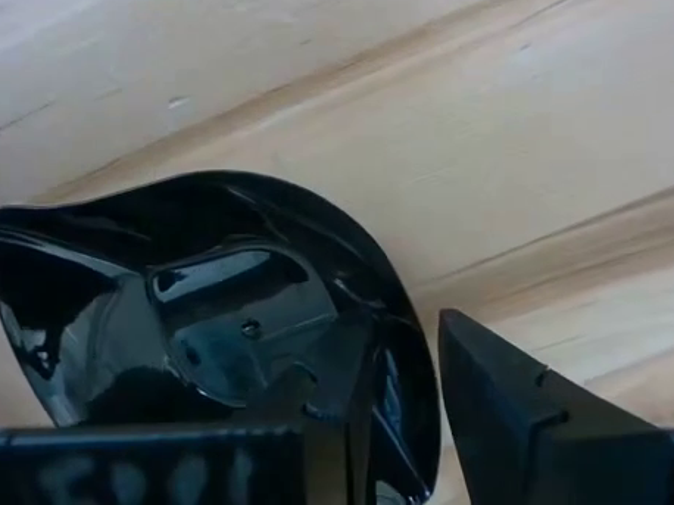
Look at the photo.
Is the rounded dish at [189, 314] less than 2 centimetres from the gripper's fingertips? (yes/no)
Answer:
No.
